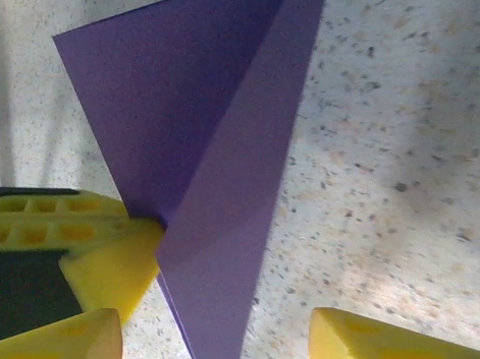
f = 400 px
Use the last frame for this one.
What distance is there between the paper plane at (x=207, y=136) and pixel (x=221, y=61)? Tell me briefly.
Roughly 2.3 centimeters.
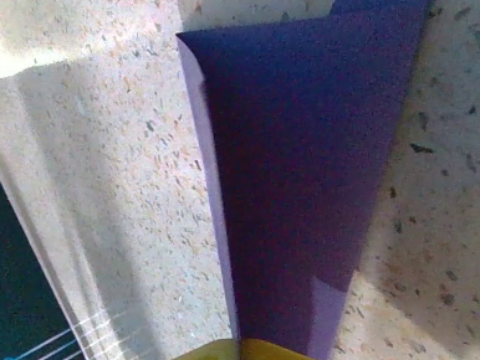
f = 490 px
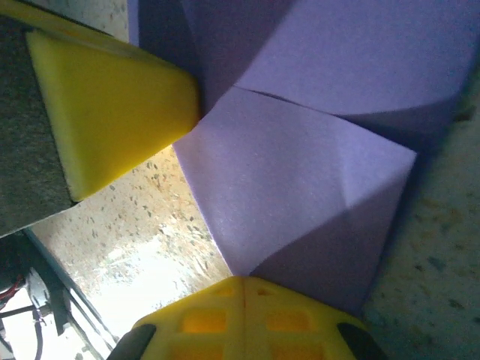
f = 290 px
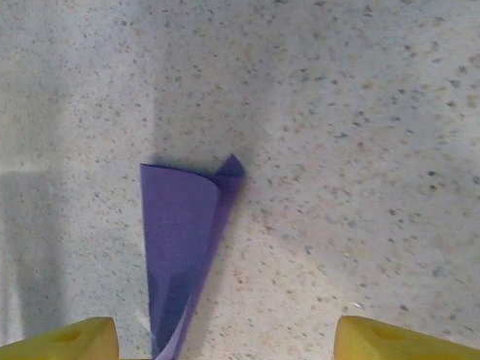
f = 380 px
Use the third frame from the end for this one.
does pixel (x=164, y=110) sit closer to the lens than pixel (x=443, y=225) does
No.
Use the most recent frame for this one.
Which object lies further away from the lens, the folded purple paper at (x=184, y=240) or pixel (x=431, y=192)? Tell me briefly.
The folded purple paper at (x=184, y=240) is farther.
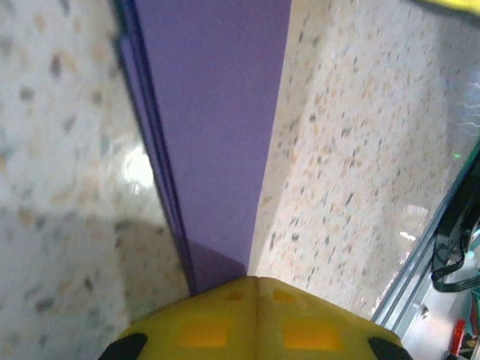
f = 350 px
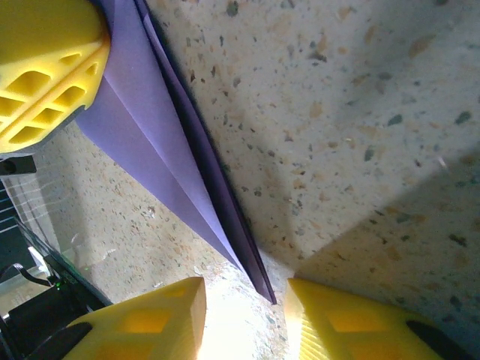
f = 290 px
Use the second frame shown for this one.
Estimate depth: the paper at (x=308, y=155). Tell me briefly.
8.9 centimeters.
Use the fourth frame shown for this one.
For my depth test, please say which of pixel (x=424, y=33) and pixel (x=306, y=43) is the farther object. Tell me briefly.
pixel (x=306, y=43)
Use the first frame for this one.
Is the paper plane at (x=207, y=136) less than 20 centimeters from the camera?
Yes.
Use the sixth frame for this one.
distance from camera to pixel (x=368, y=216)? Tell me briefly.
About 6.4 centimeters.
